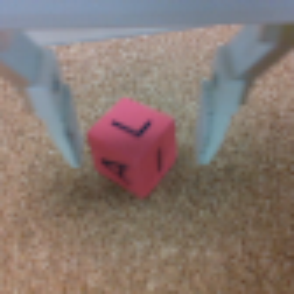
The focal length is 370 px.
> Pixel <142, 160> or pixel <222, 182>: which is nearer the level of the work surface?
Pixel <222, 182>
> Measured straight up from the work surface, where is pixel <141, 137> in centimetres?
3.7 cm
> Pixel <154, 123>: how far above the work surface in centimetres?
3.8 cm
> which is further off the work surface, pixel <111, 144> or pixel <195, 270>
Pixel <111, 144>
